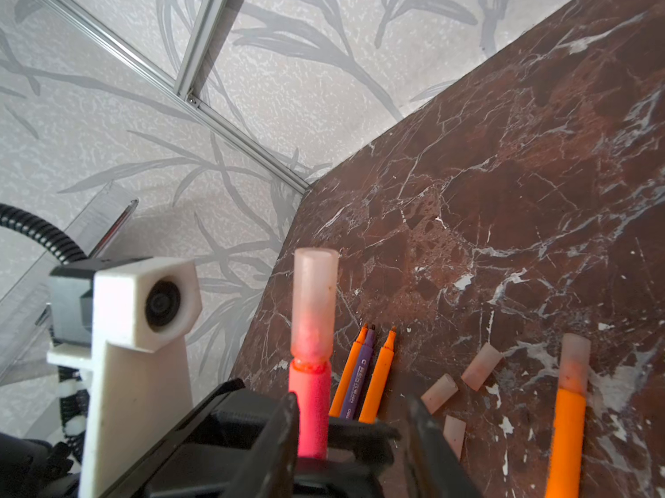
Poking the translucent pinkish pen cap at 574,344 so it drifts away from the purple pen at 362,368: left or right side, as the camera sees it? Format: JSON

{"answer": "left"}

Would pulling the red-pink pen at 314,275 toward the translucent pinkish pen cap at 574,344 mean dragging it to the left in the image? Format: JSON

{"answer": "no"}

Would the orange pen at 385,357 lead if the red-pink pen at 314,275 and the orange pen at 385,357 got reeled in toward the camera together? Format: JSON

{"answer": "no"}

